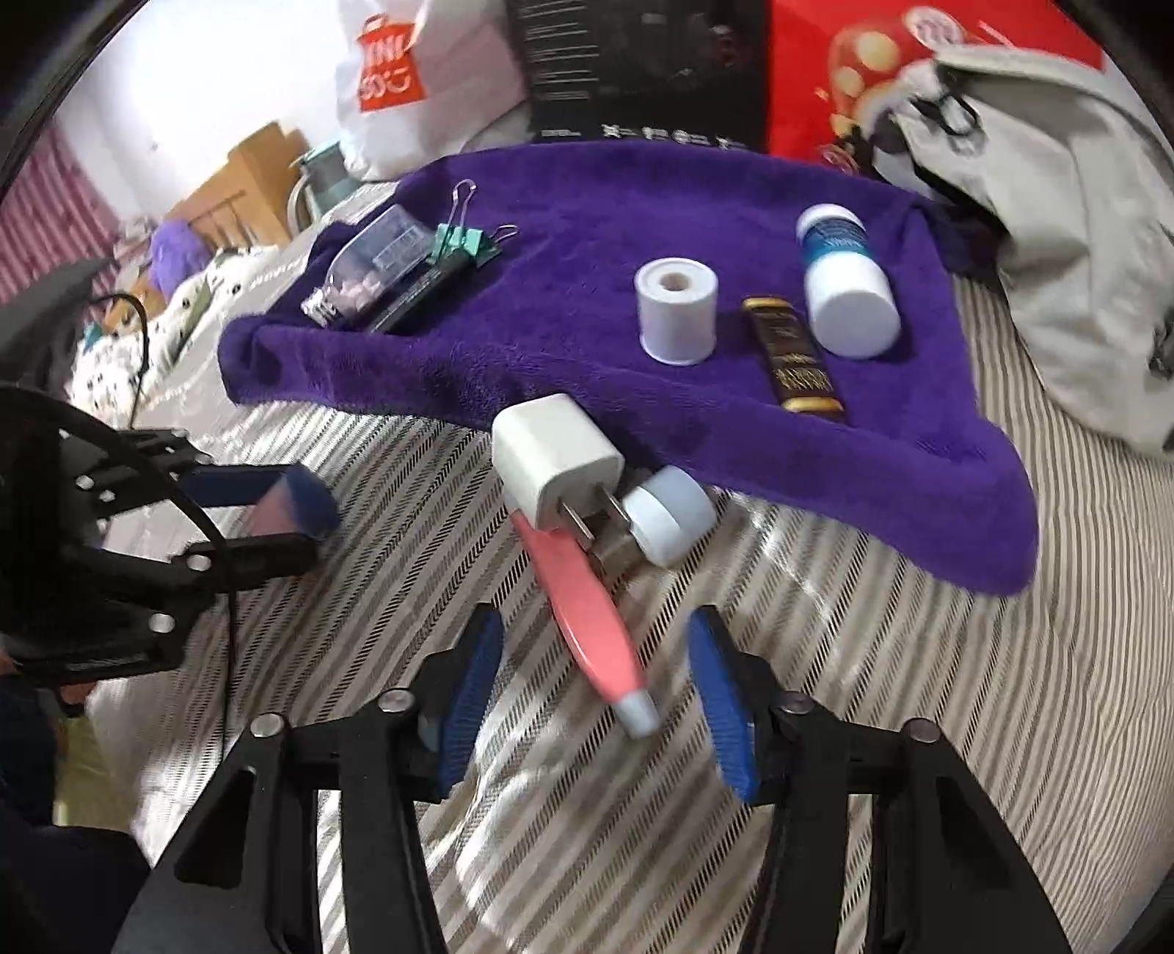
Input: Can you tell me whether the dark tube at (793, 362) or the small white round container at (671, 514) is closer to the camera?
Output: The small white round container is closer to the camera.
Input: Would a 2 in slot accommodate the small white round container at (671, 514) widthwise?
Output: Yep.
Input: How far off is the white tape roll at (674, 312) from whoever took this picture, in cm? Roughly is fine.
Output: Its depth is about 14 cm.
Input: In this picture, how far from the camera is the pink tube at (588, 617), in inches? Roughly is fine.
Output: 5 in, roughly.
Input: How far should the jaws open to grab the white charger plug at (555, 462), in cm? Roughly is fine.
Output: My estimate is 3 cm.
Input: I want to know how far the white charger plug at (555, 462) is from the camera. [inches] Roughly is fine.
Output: Roughly 5 in.
